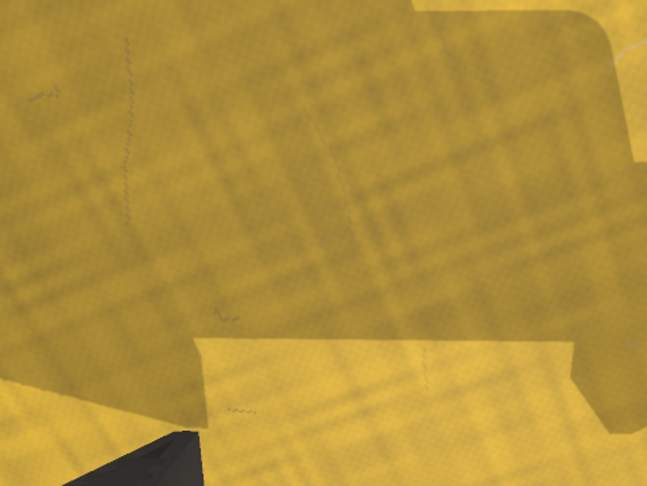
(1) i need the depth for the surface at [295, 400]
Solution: It's about 113 mm away.
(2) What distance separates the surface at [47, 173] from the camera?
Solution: About 103 mm from the camera.
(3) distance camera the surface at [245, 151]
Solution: It's about 98 mm away.
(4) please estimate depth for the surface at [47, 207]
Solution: That's 105 mm.
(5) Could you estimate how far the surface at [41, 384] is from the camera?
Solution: Close to 117 mm.
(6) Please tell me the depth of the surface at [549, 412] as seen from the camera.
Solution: The depth is 108 mm.
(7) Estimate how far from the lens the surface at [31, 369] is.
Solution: Depth: 116 mm.
